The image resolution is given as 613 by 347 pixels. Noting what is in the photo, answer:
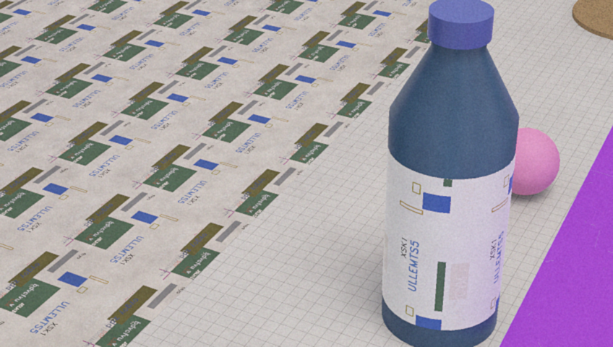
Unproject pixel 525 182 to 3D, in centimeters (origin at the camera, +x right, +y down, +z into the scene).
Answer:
(13.6, 0.6, 65.9)

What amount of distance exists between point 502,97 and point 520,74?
338 millimetres

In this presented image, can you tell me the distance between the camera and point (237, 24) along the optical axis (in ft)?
10.219

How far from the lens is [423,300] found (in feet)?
1.775

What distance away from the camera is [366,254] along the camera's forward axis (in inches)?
24.79

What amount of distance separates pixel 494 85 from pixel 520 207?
19.2 cm

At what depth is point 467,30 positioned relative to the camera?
0.477 metres

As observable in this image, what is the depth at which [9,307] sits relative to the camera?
79.47 inches

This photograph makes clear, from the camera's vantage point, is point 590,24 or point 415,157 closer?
point 415,157

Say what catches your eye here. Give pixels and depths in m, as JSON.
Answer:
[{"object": "ball", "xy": [534, 162], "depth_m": 0.654}]

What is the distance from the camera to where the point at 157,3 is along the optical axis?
3.247m

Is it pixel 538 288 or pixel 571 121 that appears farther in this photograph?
pixel 571 121

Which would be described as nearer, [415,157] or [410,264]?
[415,157]

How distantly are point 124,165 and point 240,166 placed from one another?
0.876ft

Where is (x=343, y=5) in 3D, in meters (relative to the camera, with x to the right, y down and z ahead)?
(0.111, -0.510, 3.225)

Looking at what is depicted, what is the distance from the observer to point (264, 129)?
2.589 m

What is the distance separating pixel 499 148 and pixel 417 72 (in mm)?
52

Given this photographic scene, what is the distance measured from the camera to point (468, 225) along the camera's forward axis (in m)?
0.514
